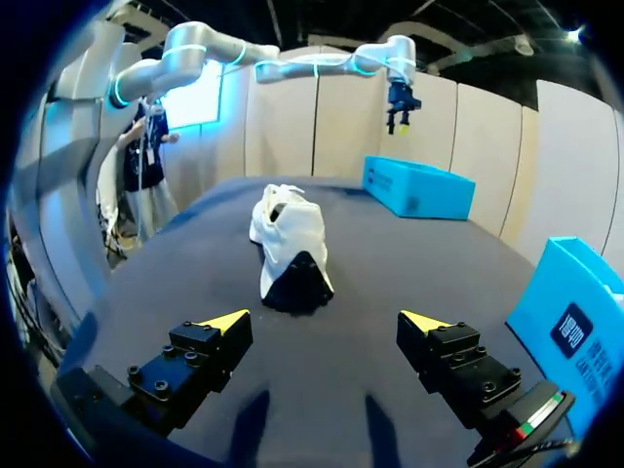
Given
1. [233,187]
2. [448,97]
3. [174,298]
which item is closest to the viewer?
[174,298]

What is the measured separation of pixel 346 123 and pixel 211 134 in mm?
1352

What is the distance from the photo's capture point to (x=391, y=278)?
302 mm

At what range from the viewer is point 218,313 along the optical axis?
0.700 feet

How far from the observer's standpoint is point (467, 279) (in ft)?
0.985

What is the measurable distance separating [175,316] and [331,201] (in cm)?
53.8

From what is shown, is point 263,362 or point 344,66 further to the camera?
point 344,66

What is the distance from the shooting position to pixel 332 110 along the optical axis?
5.062 ft

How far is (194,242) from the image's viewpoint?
1.166 feet

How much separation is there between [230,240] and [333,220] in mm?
243

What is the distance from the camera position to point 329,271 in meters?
0.311

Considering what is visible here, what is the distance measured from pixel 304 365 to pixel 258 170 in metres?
2.026

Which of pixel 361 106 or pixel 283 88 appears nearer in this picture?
pixel 283 88

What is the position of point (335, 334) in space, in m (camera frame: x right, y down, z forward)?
(0.011, 0.103, 0.205)

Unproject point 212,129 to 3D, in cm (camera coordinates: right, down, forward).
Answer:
(-114.6, -112.1, 162.5)

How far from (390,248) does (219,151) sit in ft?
6.731

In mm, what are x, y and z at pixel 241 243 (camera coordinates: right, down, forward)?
(-160, 6, 369)

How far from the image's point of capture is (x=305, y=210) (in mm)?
199

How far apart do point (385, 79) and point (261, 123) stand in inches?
52.94

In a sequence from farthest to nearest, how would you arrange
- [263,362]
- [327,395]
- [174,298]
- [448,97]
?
[448,97], [174,298], [263,362], [327,395]

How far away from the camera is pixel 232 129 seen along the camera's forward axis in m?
1.709

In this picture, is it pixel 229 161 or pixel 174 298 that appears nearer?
pixel 174 298

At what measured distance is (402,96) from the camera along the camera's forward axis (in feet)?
1.648
